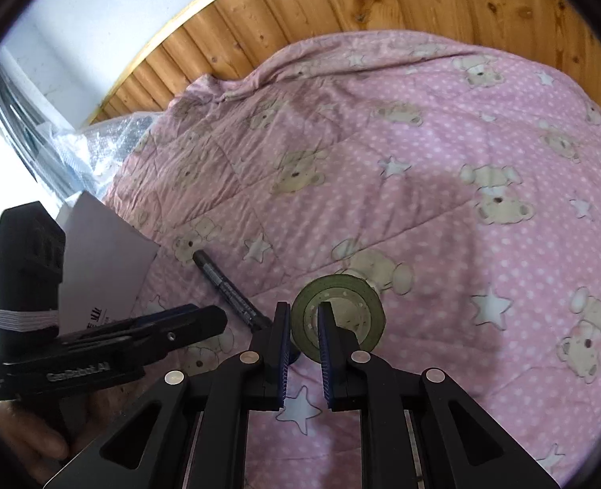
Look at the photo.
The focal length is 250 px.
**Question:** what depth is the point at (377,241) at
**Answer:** 6.3 inches

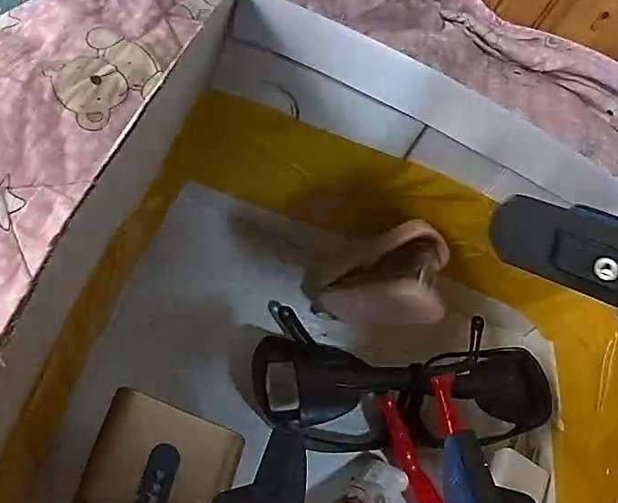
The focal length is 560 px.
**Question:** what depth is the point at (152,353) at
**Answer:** 8.8 inches

